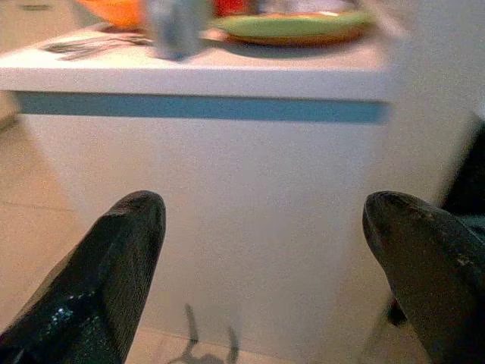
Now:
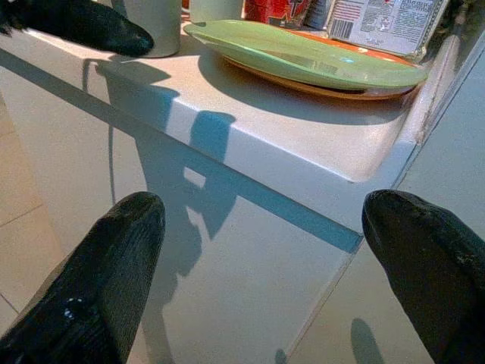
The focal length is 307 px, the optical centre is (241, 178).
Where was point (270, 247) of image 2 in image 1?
[320, 144]
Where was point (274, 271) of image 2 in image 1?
[326, 160]
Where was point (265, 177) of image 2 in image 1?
[314, 91]
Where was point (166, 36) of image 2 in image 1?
[192, 39]
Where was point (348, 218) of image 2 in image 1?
[369, 92]
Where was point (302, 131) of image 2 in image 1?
[321, 59]
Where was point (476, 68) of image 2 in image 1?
out of view
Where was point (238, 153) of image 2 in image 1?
[292, 84]
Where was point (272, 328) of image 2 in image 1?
[331, 209]
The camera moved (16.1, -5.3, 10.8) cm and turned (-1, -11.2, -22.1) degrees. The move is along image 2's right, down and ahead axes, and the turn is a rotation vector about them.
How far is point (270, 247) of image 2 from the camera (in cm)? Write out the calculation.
Same point in image 1: (320, 144)
Lens distortion: small
Without the rotation = (320, 144) rotated by (1, 11.2, 22.1) degrees = (396, 183)
Parallax in x = 396 − 270 = 126 px
Pixels from centre = 396 − 241 = 155 px
Depth = (focal length × move right − pixels from centre × move ahead) ÷ parallax = (307 × 16.1 − 155 × 10.8) ÷ 126 = (4942.7 − 1674) ÷ 126 = 3268.7 ÷ 126 = 25.9 cm
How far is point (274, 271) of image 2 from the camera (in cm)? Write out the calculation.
Same point in image 1: (326, 160)
Lens distortion: small
Without the rotation = (326, 160) rotated by (1, 11.2, 22.1) degrees = (395, 201)
Parallax in x = 395 − 274 = 121 px
Pixels from centre = 395 − 241 = 154 px
Depth = (focal length × move right − pixels from centre × move ahead) ÷ parallax = (307 × 16.1 − 154 × 10.8) ÷ 121 = (4942.7 − 1663.2) ÷ 121 = 3279.5 ÷ 121 = 27.1 cm
